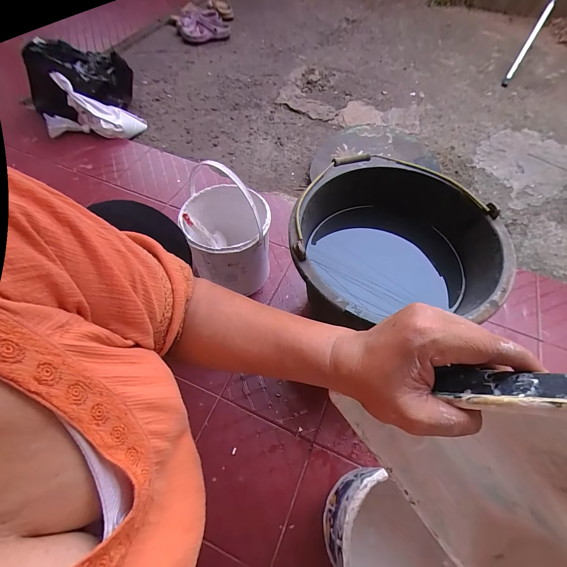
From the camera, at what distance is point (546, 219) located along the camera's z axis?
88.5 centimetres

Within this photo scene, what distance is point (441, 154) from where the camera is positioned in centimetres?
102.1

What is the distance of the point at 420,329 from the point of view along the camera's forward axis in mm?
189

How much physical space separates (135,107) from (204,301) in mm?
1084

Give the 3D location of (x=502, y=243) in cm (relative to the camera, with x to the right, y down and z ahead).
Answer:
(33.5, -6.1, 45.4)

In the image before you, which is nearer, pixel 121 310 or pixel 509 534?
pixel 121 310

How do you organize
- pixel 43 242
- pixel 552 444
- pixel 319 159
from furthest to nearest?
pixel 319 159
pixel 552 444
pixel 43 242

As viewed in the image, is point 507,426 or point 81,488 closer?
point 81,488

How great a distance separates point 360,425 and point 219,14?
155.3 cm

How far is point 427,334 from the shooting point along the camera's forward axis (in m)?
0.19

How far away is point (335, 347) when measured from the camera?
0.786 feet

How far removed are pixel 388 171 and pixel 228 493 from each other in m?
0.63

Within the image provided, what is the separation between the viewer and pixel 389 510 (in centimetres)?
43.8

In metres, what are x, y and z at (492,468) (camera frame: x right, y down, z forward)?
(0.221, 0.196, 0.313)

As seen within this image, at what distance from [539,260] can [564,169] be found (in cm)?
46.3

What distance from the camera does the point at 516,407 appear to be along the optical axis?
0.16 meters

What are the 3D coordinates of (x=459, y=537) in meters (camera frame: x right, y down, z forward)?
(0.189, 0.274, 0.319)

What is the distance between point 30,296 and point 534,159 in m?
1.42

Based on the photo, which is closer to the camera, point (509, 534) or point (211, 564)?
point (509, 534)

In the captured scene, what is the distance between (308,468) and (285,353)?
1.255 feet

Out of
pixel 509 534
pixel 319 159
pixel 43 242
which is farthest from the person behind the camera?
pixel 319 159

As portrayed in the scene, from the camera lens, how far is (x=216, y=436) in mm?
545

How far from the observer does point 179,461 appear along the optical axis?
0.27 meters
